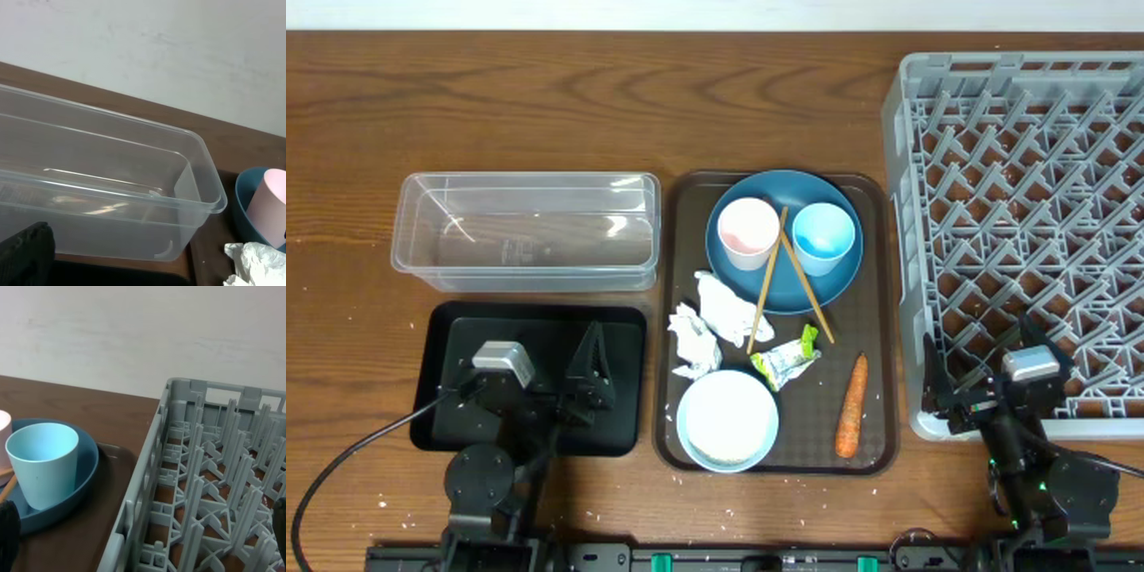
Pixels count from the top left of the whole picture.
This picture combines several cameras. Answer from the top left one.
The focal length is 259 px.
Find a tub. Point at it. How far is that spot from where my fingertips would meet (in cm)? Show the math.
Where the fingertips would meet: pixel (165, 235), depth ≈ 9.5 cm
Tub: pixel (55, 190), depth ≈ 18.9 cm
Forward = object depth − fingertip depth = 18.9 − 9.5 = 9.4 cm
Right of the fingertips ≈ -8.2 cm
Down from the fingertips ≈ 0.1 cm
Straight-line distance = √(forward² + right² + down²) = √(9.4² + (-8.2)² + 0.1²) = 12.5 cm
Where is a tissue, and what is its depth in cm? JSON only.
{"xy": [262, 266], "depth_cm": 26.2}
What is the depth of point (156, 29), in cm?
52.0
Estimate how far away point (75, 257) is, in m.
0.241
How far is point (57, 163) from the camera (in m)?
0.323
